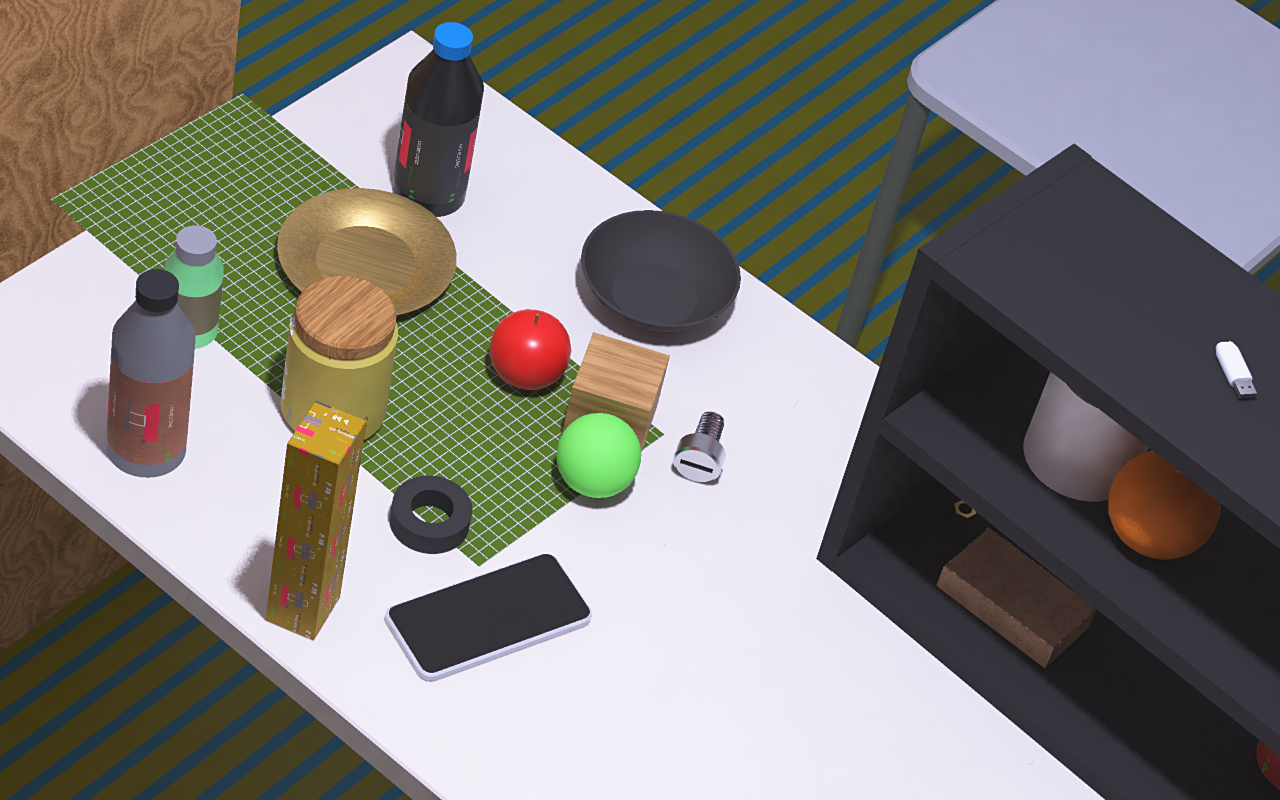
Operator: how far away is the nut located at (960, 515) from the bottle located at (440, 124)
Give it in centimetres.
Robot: 51
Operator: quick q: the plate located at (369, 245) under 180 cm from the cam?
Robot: No.
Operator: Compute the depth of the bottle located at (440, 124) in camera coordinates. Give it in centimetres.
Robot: 240
